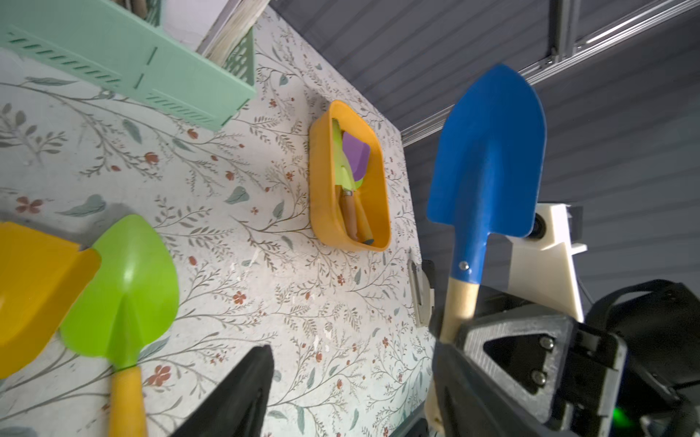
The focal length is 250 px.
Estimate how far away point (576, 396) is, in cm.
16.5
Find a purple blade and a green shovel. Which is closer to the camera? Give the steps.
Purple blade: pixel (356, 155), depth ≈ 49.0 cm
Green shovel: pixel (124, 286), depth ≈ 20.0 cm
Depths: 20.0 < 49.0
Closer: green shovel
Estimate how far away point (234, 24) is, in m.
0.228
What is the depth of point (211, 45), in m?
0.242
